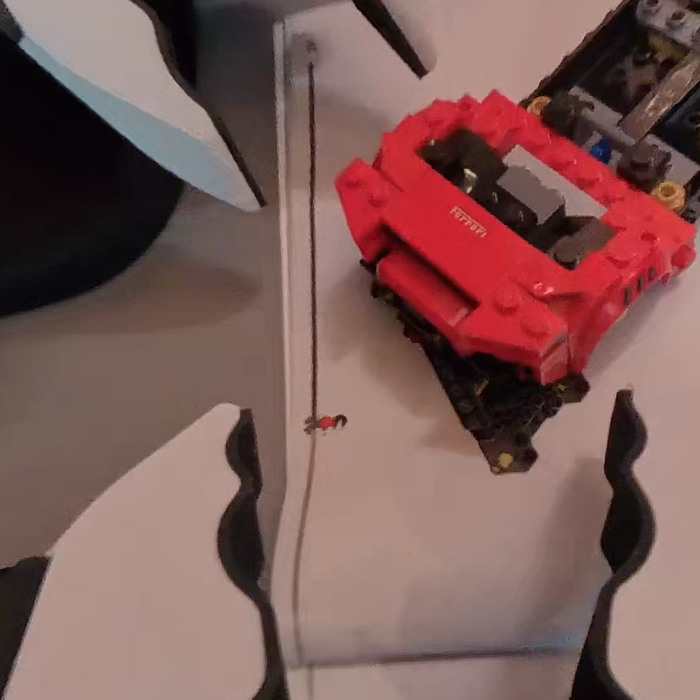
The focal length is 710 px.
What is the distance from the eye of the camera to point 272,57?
238 millimetres

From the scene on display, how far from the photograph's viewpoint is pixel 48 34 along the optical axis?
0.166 meters

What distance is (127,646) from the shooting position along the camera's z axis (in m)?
0.077

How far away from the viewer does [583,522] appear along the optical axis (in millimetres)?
148

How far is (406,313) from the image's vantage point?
0.573 feet
